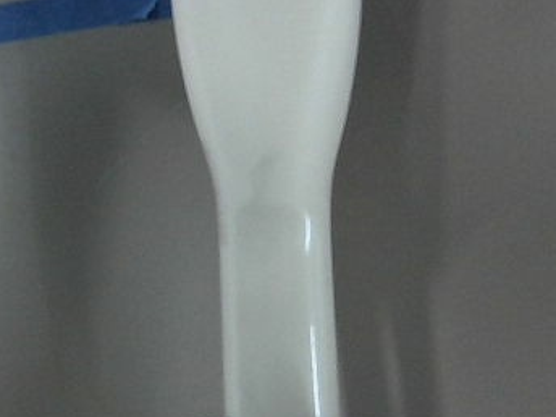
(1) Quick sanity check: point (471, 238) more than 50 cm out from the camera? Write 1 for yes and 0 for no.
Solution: 0
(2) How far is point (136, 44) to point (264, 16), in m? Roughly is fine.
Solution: 0.06 m
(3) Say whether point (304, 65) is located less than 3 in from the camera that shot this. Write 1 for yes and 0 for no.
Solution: 0
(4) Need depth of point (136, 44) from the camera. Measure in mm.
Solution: 201 mm
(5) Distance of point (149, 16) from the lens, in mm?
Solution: 199 mm
